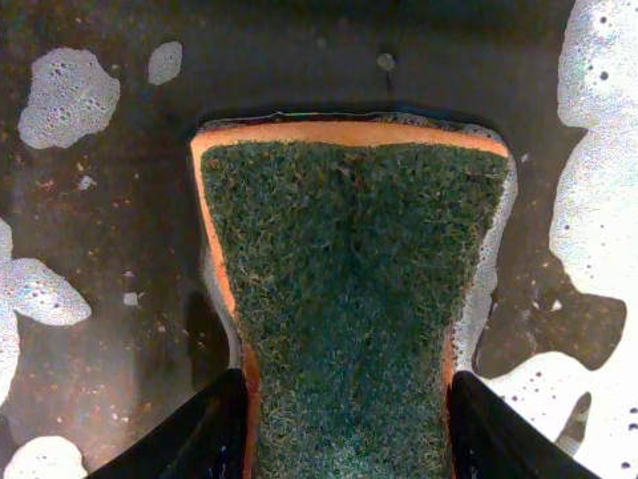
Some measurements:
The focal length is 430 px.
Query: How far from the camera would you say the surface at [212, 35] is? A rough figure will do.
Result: ~3 inches
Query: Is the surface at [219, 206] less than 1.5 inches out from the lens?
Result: No
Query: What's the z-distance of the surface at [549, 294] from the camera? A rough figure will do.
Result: ~4 inches
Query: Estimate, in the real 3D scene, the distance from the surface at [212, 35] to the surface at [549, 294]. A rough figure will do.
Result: ~4 inches
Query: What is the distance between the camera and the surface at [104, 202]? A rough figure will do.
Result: ~4 inches
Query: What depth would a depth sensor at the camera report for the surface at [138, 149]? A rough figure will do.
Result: ~3 inches
